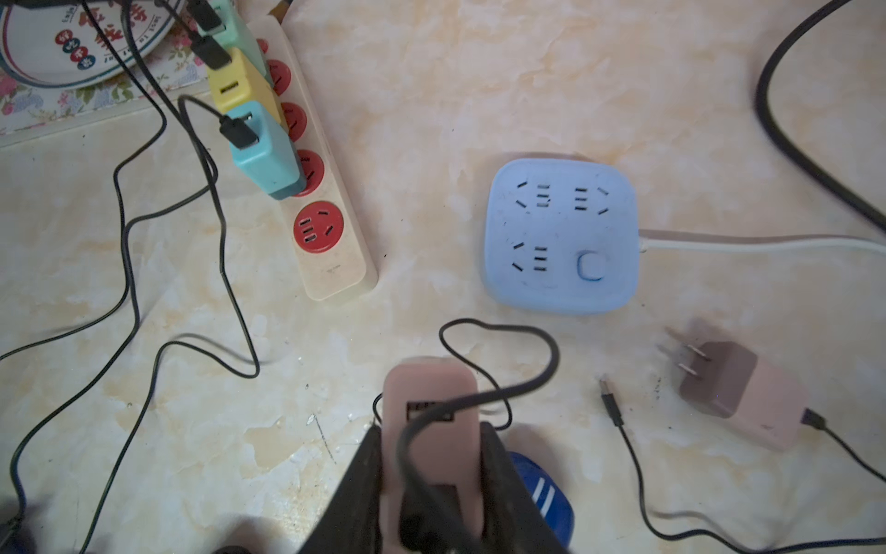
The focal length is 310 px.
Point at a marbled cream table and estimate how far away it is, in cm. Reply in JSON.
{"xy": [480, 96], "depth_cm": 27.6}
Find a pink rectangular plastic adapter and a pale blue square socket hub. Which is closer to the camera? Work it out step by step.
Pink rectangular plastic adapter: at (431, 383), depth ≈ 8.3 cm
Pale blue square socket hub: at (559, 235), depth ≈ 20.9 cm
Comparison: 8.3 < 20.9
Answer: pink rectangular plastic adapter
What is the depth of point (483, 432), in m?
0.090
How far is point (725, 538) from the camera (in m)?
0.187
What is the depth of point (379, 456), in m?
0.085
